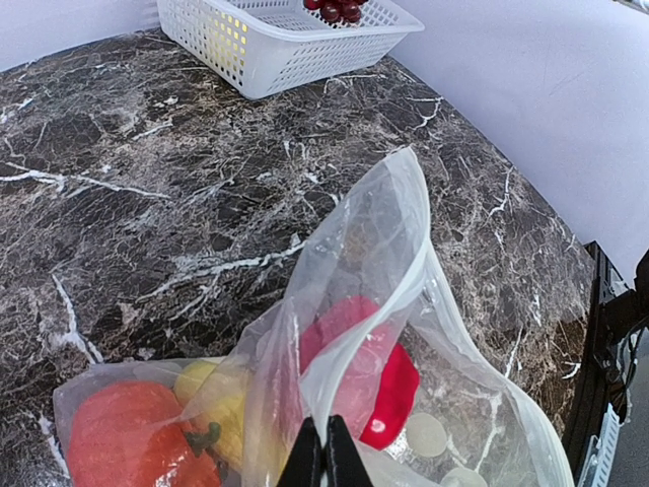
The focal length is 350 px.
| the point at (x=107, y=18) depth (from camera) | 337 millimetres |
| lens-to-point at (x=306, y=46) distance | 293 millimetres |
| dist the point at (x=107, y=18) to the point at (x=179, y=162) | 291 millimetres |
| nearer to lens (the point at (x=593, y=251) / the point at (x=121, y=458)) | the point at (x=121, y=458) |
| the point at (x=179, y=162) vs the point at (x=159, y=234) nearer | the point at (x=159, y=234) |
| the point at (x=84, y=44) z distance from camera | 315 millimetres |
